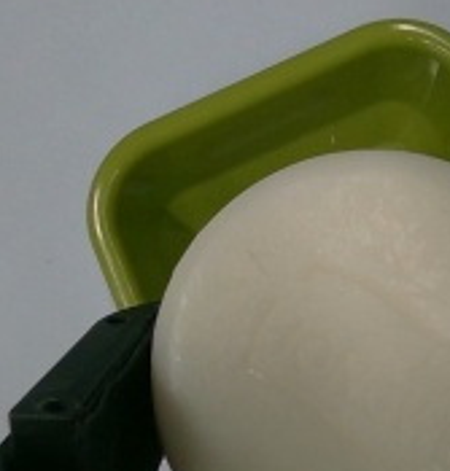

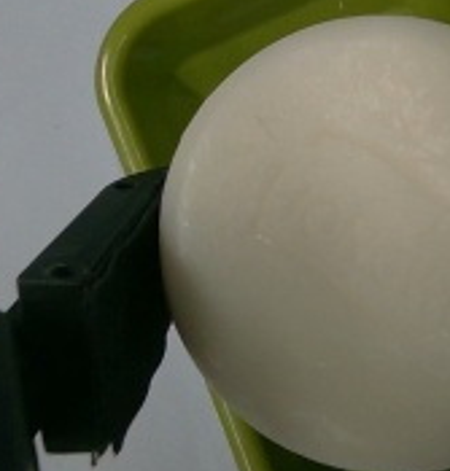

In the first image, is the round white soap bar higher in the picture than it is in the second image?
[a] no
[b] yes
a
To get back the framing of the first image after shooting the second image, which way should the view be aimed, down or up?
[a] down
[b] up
b
